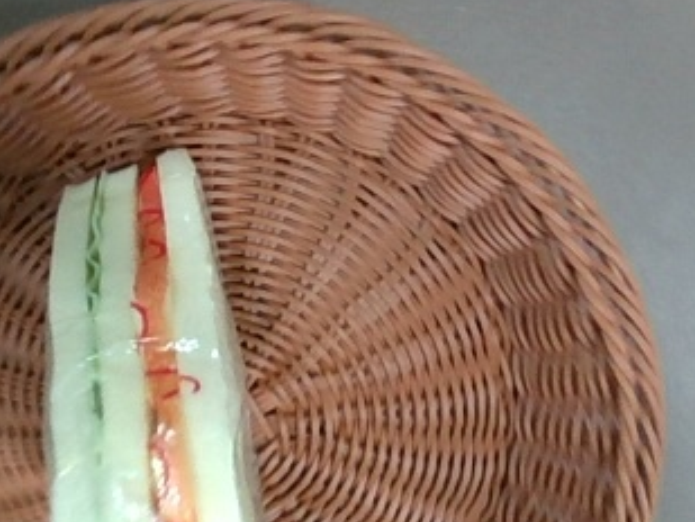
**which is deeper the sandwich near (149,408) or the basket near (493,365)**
basket

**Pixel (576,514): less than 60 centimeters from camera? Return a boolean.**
True

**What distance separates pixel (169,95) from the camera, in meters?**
0.291

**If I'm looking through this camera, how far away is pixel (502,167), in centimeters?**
27.0

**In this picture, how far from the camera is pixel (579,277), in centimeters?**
27.8

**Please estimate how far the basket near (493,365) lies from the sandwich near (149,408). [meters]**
0.142

